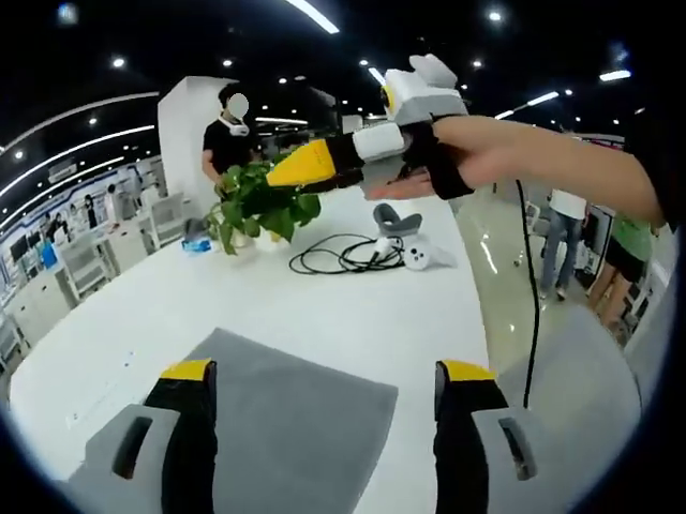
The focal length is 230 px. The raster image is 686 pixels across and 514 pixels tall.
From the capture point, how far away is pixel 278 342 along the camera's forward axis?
35.6 centimetres

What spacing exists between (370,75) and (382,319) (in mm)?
5105

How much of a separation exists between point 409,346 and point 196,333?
15.43 inches

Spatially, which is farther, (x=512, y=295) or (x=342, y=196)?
(x=512, y=295)

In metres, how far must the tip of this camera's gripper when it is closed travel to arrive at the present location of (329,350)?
0.230

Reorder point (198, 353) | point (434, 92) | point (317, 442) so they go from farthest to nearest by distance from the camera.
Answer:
point (198, 353) → point (317, 442) → point (434, 92)

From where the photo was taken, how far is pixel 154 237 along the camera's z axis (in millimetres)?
1934

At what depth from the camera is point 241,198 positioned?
0.543 metres

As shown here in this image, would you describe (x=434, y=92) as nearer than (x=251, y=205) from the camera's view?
Yes

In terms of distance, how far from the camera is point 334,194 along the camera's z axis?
4.640 ft

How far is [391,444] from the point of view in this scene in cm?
18.9

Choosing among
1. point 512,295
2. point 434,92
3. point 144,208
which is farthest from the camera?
point 144,208

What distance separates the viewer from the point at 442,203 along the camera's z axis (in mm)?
1087

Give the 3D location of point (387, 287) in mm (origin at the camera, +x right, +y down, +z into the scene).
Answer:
(112, 58, 477)

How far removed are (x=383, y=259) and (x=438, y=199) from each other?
33.44 inches

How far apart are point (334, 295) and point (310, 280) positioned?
0.087 meters

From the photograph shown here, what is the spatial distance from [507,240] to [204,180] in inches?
167.40

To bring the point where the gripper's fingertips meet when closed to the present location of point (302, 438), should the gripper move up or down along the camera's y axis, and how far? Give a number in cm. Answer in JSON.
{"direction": "down", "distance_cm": 16.0}

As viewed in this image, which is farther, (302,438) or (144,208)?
(144,208)

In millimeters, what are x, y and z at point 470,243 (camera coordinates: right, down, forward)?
(1700, -211, 2507)

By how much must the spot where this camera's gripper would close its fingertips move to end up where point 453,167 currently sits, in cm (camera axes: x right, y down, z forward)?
(10.3, -12.9, 3.8)

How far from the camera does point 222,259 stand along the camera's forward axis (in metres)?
0.663

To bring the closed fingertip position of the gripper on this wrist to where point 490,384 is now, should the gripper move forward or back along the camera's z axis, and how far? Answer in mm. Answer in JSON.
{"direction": "back", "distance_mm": 51}

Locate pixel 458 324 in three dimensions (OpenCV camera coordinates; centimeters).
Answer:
(21.8, 11.5, 34.9)

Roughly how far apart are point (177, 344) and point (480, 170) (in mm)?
520

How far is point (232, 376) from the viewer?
28.8 centimetres

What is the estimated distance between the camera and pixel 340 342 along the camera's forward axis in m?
0.350
